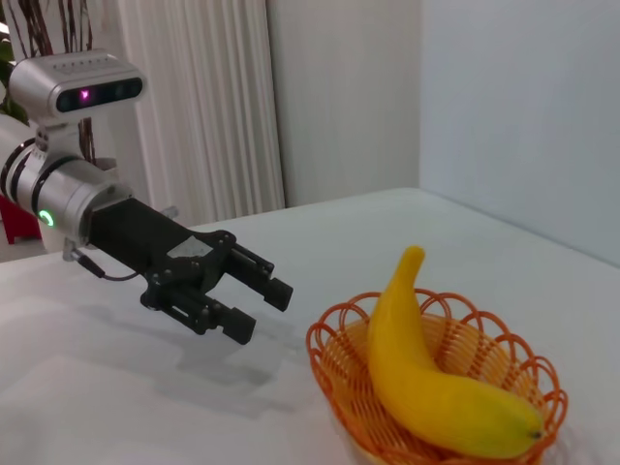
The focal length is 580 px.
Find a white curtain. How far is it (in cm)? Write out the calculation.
Pixel: (195, 108)
Endpoints: (137, 114), (272, 101)
Size in the image = sqrt((272 - 137)^2 + (114 - 101)^2) = 136 px
True size: about 42.2 cm
Depth = focal length * true size / size in the image = 580 * 42.2 / 136 = 180.0 cm
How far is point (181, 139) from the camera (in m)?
1.855
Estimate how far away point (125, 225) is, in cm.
41.4
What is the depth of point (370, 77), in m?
1.297
